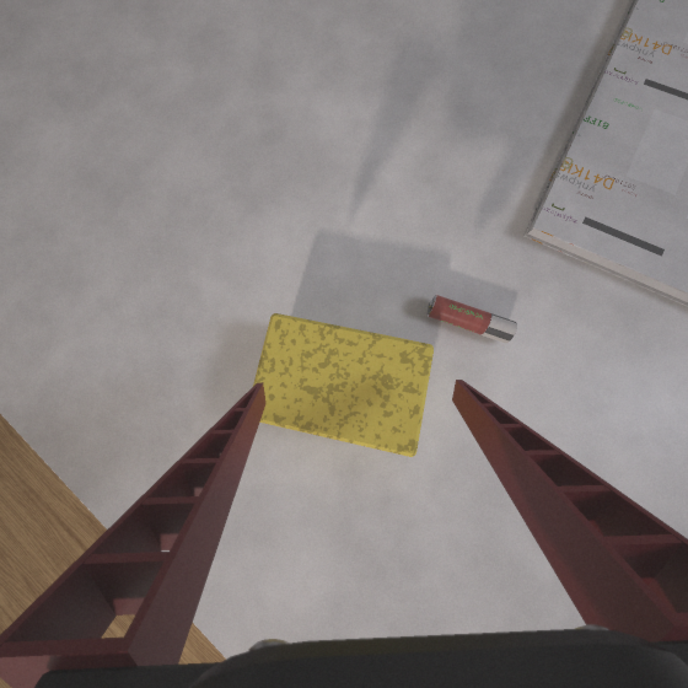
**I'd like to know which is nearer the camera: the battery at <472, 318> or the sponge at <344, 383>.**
the sponge

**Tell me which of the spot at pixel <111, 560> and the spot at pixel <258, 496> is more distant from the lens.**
the spot at pixel <258, 496>

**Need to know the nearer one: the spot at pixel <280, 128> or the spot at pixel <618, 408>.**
the spot at pixel <618, 408>

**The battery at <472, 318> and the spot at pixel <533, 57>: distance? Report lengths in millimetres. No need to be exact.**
~212 mm

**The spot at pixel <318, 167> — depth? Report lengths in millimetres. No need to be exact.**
~197 mm

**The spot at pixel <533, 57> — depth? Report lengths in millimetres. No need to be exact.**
~203 mm

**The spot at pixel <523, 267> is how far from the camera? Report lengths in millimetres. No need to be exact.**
~180 mm

